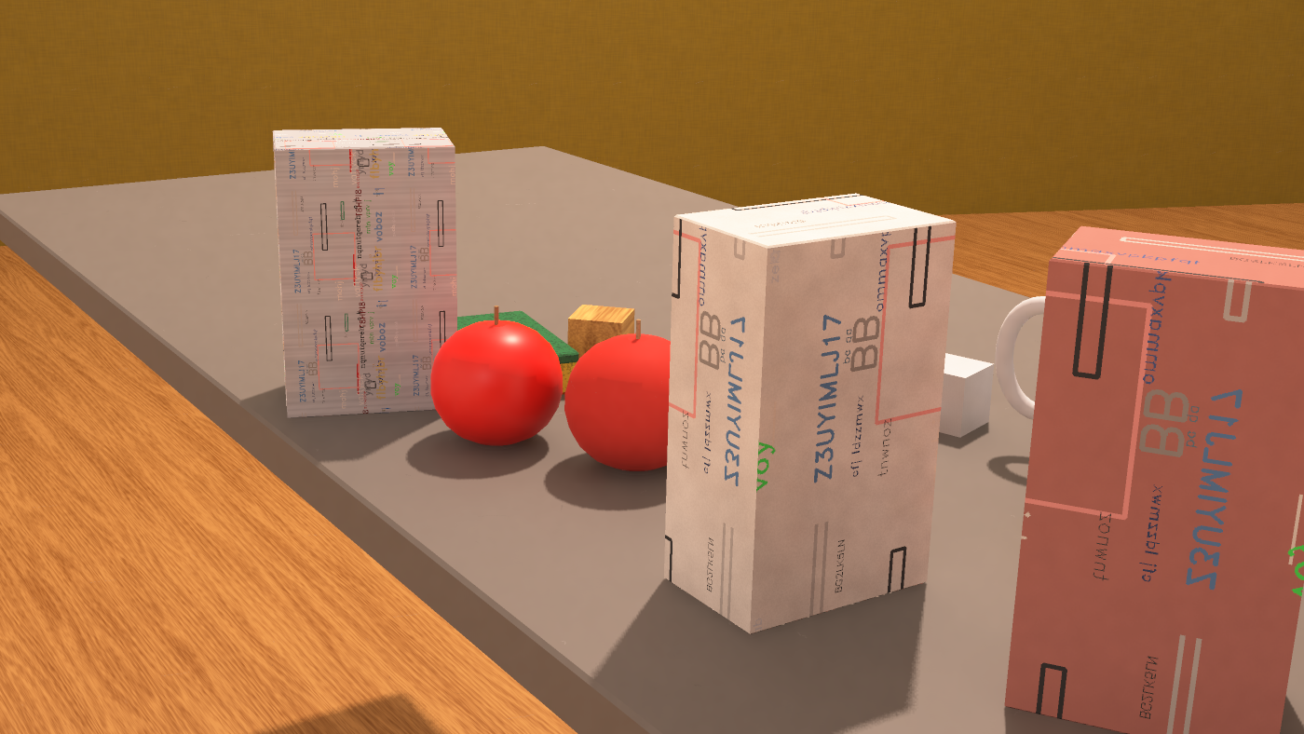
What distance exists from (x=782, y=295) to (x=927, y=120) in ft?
13.47

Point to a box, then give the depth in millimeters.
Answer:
(364, 266), 907 millimeters

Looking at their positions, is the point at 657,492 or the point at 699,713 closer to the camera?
the point at 699,713

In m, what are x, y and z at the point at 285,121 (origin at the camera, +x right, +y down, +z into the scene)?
(-0.950, -0.636, 4.181)

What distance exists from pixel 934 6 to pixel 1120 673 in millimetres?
4126

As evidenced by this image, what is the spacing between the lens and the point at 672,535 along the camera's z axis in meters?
0.72

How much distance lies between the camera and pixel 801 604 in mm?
692

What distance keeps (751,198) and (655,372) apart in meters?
3.78

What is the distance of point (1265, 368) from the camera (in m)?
0.55

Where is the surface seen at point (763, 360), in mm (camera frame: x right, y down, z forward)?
(44, -3, 643)

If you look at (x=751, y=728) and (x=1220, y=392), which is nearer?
(x=1220, y=392)

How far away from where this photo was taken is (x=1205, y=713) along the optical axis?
59.4 centimetres

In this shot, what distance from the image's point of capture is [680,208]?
1497 millimetres

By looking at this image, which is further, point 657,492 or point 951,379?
point 951,379

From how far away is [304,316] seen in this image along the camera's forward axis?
90.7 centimetres

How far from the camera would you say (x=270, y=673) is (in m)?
2.02

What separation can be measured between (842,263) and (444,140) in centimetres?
33.7

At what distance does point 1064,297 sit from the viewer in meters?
0.57
